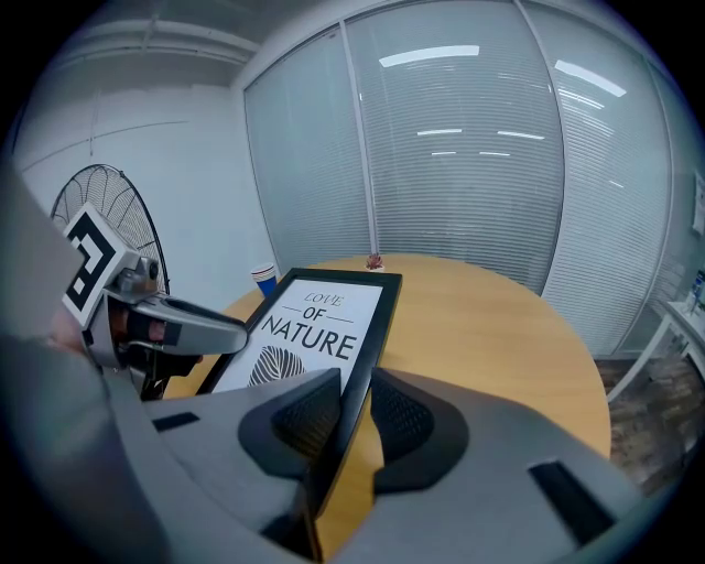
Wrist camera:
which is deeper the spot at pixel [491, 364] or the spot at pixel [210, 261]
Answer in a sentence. The spot at pixel [210, 261] is the more distant one.
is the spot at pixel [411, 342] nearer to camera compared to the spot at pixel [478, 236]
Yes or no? yes
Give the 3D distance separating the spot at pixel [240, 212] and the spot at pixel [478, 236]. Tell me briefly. ~187.9cm
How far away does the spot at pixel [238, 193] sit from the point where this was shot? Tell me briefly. Looks like 125.5cm.
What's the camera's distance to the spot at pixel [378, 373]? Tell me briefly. 9.5cm or so.
